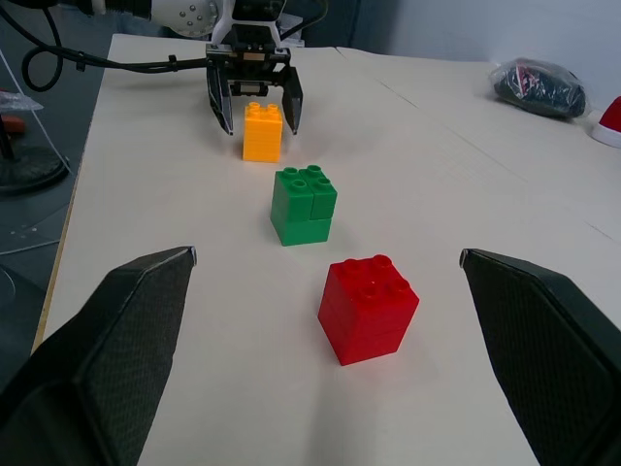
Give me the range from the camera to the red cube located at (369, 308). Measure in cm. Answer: About 16.0 cm.
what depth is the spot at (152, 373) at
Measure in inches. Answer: I'd say 2.9 in.
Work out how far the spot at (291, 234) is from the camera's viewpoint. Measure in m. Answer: The camera is 0.240 m from the spot at (291, 234).
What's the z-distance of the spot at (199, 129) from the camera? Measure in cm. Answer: It's 36.1 cm away.
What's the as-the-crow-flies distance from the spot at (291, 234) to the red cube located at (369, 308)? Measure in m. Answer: Looks like 0.093 m.
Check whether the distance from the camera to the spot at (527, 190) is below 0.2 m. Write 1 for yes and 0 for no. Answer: 0
